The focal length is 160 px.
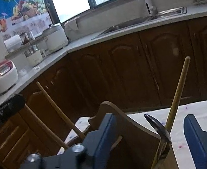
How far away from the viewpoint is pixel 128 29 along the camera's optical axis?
1.002 metres

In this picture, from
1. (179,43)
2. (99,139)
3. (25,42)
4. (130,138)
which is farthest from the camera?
(25,42)

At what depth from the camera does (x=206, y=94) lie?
3.156 feet

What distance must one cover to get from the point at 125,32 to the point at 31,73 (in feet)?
2.608

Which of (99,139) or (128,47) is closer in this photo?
(99,139)

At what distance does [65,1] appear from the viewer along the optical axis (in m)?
1.771

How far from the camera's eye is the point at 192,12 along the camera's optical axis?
0.795 metres

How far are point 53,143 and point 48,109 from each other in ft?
0.833

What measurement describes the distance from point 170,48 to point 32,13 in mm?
1638

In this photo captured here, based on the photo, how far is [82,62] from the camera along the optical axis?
4.323ft

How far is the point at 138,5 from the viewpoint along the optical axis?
131.5 cm

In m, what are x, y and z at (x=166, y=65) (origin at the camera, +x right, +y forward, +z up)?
(0.411, 0.996, 0.126)

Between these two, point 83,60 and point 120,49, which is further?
point 83,60

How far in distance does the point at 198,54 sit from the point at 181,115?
0.723 metres

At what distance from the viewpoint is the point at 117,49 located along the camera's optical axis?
1.102m

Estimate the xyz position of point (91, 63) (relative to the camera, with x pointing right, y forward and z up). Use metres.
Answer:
(-0.104, 1.282, 0.166)

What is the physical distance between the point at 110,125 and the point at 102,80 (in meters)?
1.213

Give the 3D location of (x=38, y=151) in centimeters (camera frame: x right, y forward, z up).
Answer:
(-49.2, 101.9, -47.1)

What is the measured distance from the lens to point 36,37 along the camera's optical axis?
164.3 centimetres

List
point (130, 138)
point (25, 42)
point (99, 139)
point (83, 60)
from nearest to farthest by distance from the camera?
point (99, 139)
point (130, 138)
point (83, 60)
point (25, 42)

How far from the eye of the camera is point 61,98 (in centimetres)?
129.1

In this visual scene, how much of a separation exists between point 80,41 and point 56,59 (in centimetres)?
36.1

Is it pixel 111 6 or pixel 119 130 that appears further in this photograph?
pixel 111 6
